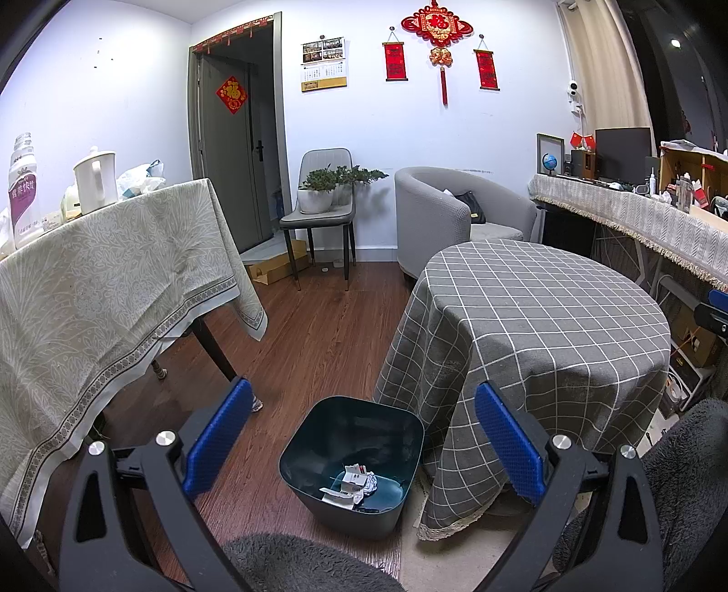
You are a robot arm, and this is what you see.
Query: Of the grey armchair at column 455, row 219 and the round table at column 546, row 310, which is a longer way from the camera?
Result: the grey armchair
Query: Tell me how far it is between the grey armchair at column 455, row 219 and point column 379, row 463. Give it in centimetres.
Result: roughly 93.0 centimetres
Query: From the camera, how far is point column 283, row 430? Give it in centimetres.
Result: roughly 77.9 centimetres
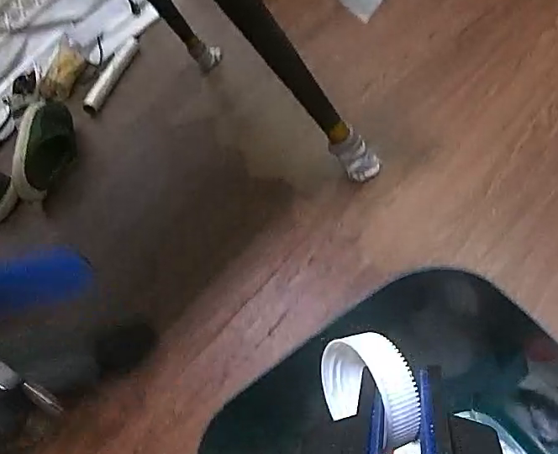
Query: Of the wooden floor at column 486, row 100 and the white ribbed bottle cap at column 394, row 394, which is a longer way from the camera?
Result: the wooden floor
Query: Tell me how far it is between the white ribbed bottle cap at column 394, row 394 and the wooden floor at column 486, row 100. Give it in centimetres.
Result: roughly 73.8 centimetres
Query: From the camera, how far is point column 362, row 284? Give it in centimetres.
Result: roughly 64.8 centimetres
